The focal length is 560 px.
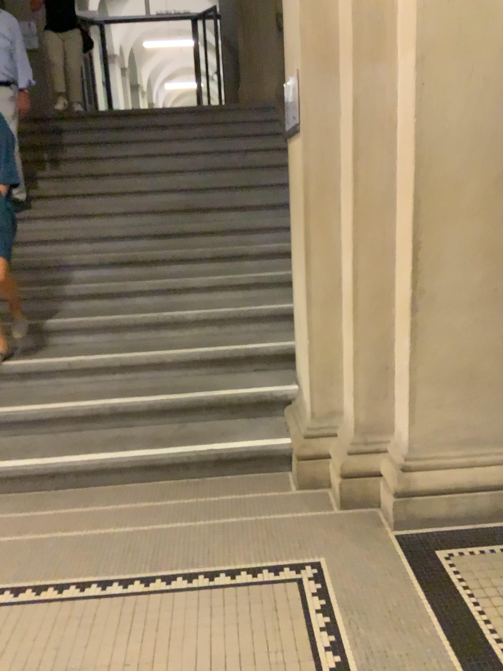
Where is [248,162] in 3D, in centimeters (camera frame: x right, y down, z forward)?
(-1, -146, 497)

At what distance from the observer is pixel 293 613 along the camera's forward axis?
187 cm

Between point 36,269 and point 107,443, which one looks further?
point 36,269

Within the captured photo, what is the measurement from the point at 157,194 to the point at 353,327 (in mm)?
2845

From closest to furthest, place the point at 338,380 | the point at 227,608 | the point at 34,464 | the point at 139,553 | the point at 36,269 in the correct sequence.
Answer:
the point at 227,608
the point at 139,553
the point at 338,380
the point at 34,464
the point at 36,269

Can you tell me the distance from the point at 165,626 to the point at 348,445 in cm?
108

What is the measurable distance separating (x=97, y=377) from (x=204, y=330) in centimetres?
71

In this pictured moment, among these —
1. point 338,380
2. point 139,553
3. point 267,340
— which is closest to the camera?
point 139,553

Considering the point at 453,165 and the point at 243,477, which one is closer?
the point at 453,165

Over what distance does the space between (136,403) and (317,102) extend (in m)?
1.77

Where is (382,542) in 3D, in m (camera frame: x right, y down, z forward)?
(0.52, 0.84, 2.22)

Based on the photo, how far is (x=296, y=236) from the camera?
2.73m

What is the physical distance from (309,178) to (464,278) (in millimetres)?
799

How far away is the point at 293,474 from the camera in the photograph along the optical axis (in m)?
2.62

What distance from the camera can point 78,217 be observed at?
4.55m

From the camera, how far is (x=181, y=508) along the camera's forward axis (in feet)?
8.27

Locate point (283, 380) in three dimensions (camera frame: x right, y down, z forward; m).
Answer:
(0.18, 0.29, 3.14)

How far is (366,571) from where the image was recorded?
6.76ft

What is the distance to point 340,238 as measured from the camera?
93.7 inches

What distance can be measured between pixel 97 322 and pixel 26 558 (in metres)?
1.66

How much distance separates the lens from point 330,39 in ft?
7.21

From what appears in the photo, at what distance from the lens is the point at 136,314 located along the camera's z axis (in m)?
3.64

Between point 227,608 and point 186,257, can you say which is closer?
point 227,608
